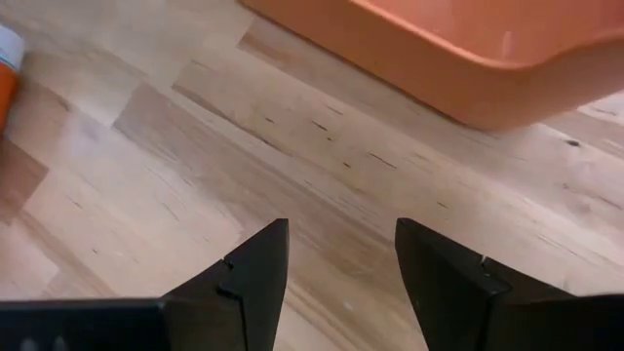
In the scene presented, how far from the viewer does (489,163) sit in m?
0.191

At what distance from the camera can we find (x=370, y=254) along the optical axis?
18.9 cm

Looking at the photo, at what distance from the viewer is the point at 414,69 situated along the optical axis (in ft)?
0.524

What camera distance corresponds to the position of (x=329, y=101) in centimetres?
21.0

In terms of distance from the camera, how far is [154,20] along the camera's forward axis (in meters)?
0.239

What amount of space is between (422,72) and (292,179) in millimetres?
98

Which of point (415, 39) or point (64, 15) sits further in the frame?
point (64, 15)

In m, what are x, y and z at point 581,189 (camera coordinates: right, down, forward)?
(0.154, 0.008, 0.182)

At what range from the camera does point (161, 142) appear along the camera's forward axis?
0.217 m

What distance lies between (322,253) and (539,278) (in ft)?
0.402

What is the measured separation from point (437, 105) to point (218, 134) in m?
0.141

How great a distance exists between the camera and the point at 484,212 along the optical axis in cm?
18.6

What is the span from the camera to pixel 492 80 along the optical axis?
13.0 centimetres

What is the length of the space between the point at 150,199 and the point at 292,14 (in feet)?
0.488

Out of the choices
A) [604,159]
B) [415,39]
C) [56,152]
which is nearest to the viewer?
[415,39]

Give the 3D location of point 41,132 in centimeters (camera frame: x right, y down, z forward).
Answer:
(-20.2, -3.2, 23.0)

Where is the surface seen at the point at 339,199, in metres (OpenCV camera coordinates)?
(0.014, 0.014, 0.197)

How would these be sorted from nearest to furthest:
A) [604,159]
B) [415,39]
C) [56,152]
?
[415,39] → [604,159] → [56,152]

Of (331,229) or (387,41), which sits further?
(331,229)

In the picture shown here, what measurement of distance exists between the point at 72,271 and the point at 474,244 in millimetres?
253

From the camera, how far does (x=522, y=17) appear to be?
202 millimetres

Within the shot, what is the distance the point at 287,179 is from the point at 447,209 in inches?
3.91
